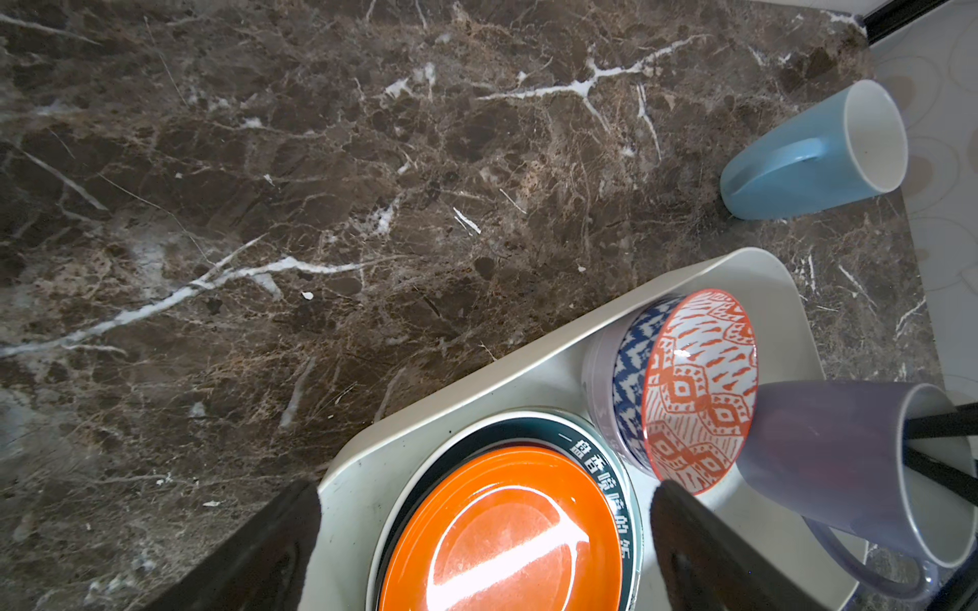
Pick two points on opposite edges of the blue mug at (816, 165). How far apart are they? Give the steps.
Physical size ≈ 7.7 cm
Edge pixels: (791, 118), (838, 205)
Size in pixels = √((838 - 791)² + (205 - 118)²) = 99 px
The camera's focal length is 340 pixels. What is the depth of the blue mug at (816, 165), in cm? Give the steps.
Distance = focal length × physical size / size in pixels = 340 × 7.7 / 99 = 26.4 cm
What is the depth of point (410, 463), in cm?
22.7
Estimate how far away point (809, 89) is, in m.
0.416
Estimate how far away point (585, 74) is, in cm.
30.4
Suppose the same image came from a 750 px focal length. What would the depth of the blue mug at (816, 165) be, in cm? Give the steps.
Distance = focal length × physical size / size in pixels = 750 × 7.7 / 99 = 58.3 cm
